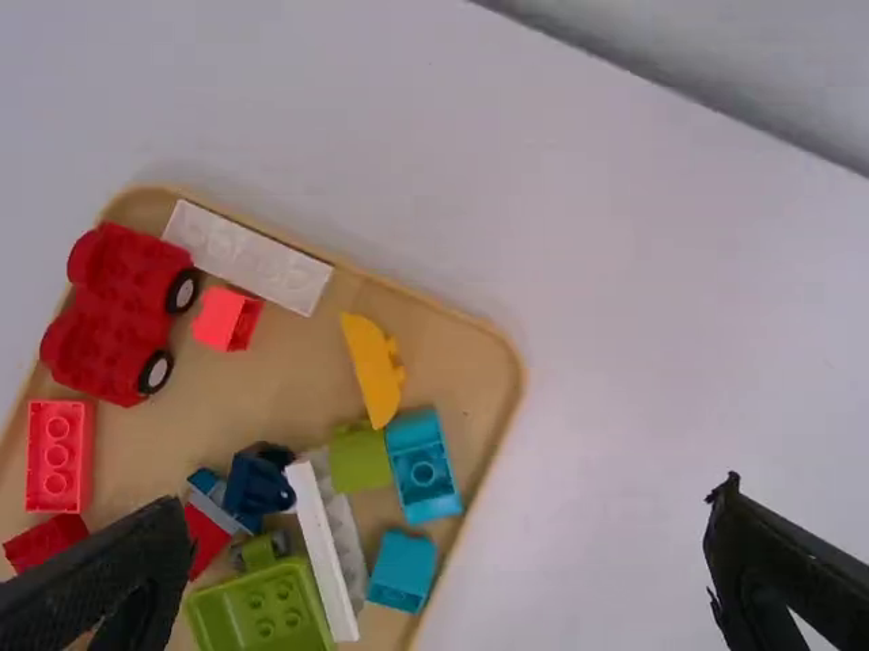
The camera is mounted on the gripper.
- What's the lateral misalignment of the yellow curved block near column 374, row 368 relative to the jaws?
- left: 4 centimeters
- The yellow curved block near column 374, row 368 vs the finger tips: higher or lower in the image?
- higher
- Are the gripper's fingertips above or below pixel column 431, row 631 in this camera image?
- above
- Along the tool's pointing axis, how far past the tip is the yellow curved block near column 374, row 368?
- 18 centimeters
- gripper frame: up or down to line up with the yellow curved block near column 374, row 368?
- down
